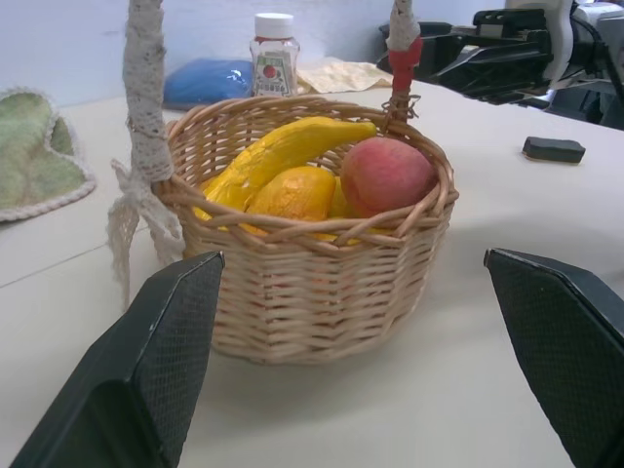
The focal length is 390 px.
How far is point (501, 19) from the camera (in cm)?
26.1
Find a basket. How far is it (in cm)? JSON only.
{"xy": [315, 292], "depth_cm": 18.6}
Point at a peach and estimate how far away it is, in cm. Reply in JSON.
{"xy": [386, 175], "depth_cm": 23.8}
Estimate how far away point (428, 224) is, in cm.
19.4
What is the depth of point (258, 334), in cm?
20.9
